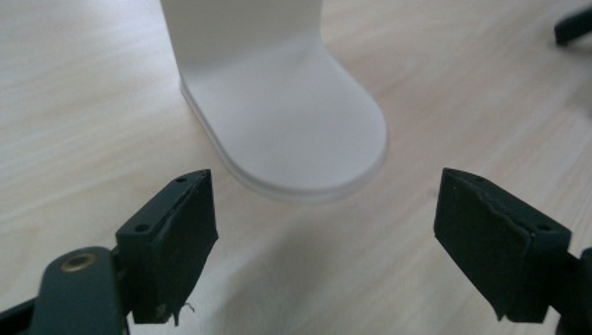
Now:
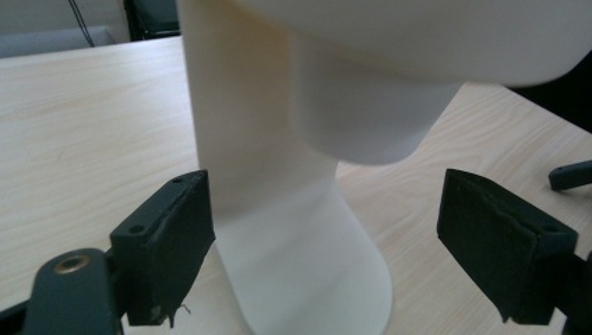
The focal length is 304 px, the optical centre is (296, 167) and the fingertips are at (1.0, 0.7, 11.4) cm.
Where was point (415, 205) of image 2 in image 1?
[410, 64]
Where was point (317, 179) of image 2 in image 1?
[303, 29]
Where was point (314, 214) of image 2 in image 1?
[300, 70]
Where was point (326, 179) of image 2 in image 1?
[312, 29]
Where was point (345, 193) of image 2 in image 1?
[333, 51]
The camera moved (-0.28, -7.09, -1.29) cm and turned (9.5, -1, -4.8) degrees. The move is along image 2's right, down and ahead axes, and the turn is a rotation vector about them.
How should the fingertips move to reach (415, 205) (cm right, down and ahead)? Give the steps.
Same point in image 1: (410, 64)
Lens distortion: small
Without the rotation = (410, 64) rotated by (-9.5, 1, 4.8) degrees = (418, 127)
Shift in y = 127 - 205 = -78 px
Pixels from centre = 127 - 167 = -40 px
Depth = (focal length * move down - pixels from centre * move ahead) / shift = (304 * (-7.09) - (-40) * (-1.29)) / (-78) = (-2155.36 - 51.6) / (-78) = -2206.96 / (-78) = 28.3 cm
Right of the camera = (x - centre x) * depth / focal length = (415 - 296) * 28.3 / 304 = 11.1 cm
Down from the camera = (y - centre y) * depth / focal length = (205 - 167) * 28.3 / 304 = 3.5 cm
Offset = (right, down, depth) - fingertips = (11.1, 3.5, 28.3) - (1.0, 0.7, 11.4) = (10.1, 2.8, 16.9) cm
Is that point where the fingertips would close? no
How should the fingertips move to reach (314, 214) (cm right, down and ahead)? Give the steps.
Same point in image 1: (300, 70)
Lens distortion: small
Without the rotation = (300, 70) rotated by (-9.5, 1, 4.8) degrees = (311, 124)
Shift in y = 124 - 214 = -90 px
Pixels from centre = 124 - 167 = -43 px
Depth = (focal length * move down - pixels from centre * move ahead) / shift = (304 * (-7.09) - (-43) * (-1.29)) / (-90) = (-2155.36 - 55.47) / (-90) = -2210.83 / (-90) = 24.6 cm
Right of the camera = (x - centre x) * depth / focal length = (314 - 296) * 24.6 / 304 = 1.5 cm
Down from the camera = (y - centre y) * depth / focal length = (214 - 167) * 24.6 / 304 = 3.8 cm
Offset = (right, down, depth) - fingertips = (1.5, 3.8, 24.6) - (1.0, 0.7, 11.4) = (0.5, 3.1, 13.2) cm
Is that point where the fingertips would close? no
